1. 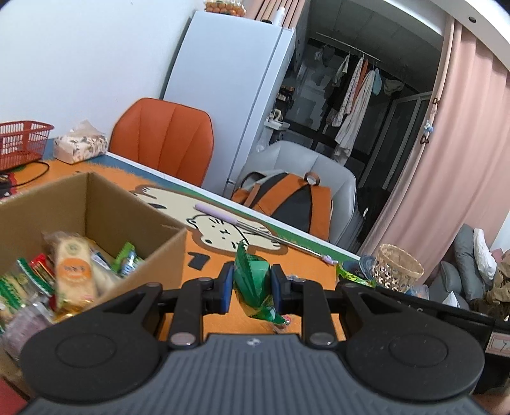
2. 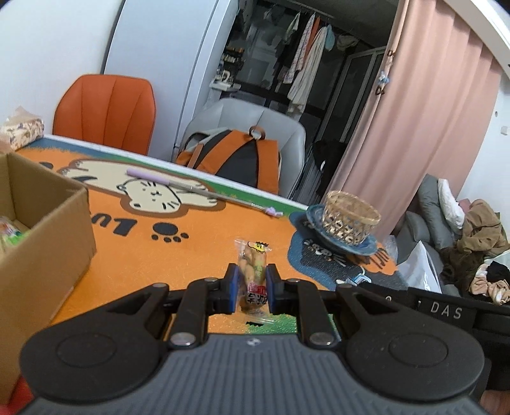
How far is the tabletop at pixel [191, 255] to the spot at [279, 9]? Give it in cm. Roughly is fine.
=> The distance is about 280 centimetres.
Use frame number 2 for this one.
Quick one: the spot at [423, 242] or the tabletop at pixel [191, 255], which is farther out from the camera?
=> The spot at [423, 242] sits farther back.
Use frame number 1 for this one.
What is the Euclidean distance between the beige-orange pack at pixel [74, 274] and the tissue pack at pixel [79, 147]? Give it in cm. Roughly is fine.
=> It's about 45 centimetres.
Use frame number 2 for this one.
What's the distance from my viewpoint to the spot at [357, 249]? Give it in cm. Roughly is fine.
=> The camera is 40 centimetres from the spot at [357, 249].
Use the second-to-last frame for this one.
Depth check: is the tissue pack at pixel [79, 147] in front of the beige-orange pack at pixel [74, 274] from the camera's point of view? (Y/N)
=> N.
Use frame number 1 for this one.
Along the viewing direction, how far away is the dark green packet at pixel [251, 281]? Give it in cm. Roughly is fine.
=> 13 centimetres.
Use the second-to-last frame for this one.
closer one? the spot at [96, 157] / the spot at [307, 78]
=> The closer one is the spot at [96, 157].
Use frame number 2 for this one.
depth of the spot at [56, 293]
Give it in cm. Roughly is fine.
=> It's 14 centimetres away.
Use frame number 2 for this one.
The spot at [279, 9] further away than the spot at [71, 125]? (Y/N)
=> Y.
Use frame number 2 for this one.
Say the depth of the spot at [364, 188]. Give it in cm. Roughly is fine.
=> Its depth is about 165 centimetres.
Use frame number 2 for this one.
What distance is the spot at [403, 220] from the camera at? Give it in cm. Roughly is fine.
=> Approximately 185 centimetres.
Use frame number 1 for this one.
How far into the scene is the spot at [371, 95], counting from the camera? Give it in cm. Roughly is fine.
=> 232 centimetres.
